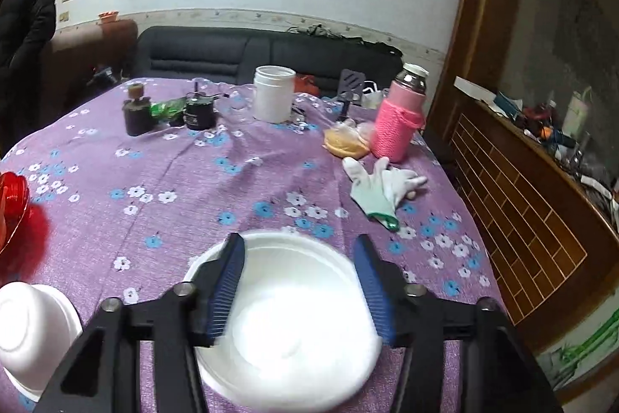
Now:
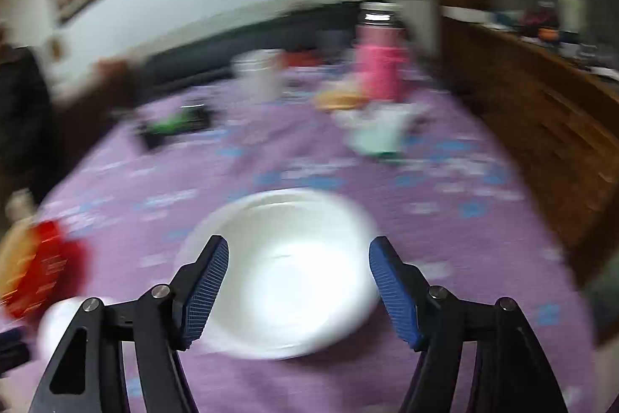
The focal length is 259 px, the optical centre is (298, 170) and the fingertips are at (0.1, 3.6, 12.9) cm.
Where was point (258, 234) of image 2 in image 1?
[253, 275]
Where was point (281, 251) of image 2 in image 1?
[275, 293]
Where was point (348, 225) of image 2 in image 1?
[349, 286]
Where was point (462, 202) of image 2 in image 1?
[444, 279]
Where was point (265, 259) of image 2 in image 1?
[257, 298]
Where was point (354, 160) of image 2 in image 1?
[351, 213]
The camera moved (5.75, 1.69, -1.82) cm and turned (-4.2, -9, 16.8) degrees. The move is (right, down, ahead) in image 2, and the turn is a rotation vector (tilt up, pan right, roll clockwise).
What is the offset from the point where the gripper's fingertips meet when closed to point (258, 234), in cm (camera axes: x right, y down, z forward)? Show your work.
In image 1: (253, 275)
Lens distortion: small
With the camera's turn undone = (253, 275) rotated by (4.2, 9, -16.8) degrees = (323, 256)
Shift in x = 323 − 258 = 65 px
Pixels from centre = 323 − 298 = 25 px
Depth = (focal length × move right − pixels from centre × move ahead) ÷ shift = (259 × 5.75 − 25 × (-1.82)) ÷ 65 = (1489.25 − (-45.5)) ÷ 65 = 1534.75 ÷ 65 = 23.6 cm
Right of the camera = (x − centre x) × depth ÷ focal length = (258 − 298) × 23.6 ÷ 259 = -3.6 cm
Down from the camera = (y − centre y) × depth ÷ focal length = (234 − 170) × 23.6 ÷ 259 = 5.8 cm
Offset = (right, down, depth) − fingertips = (-3.6, 5.8, 23.6) − (0.1, 3.6, 12.9) = (-3.7, 2.2, 10.7) cm
If I closed now, would that point be between the fingertips? no
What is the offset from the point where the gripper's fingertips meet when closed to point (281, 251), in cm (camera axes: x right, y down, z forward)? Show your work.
In image 1: (275, 293)
Lens distortion: small
With the camera's turn undone = (275, 293) rotated by (4.2, 9, -16.8) degrees = (348, 267)
Shift in x = 348 − 281 = 67 px
Pixels from centre = 348 − 298 = 50 px
Depth = (focal length × move right − pixels from centre × move ahead) ÷ shift = (259 × 5.75 − 50 × (-1.82)) ÷ 67 = (1489.25 − (-91)) ÷ 67 = 1580.25 ÷ 67 = 23.6 cm
Right of the camera ≈ -1.5 cm
Down from the camera ≈ 7.6 cm
Offset = (right, down, depth) − fingertips = (-1.5, 7.6, 23.6) − (0.1, 3.6, 12.9) = (-1.6, 4.0, 10.7) cm
If I closed now, would that point be between the fingertips? no
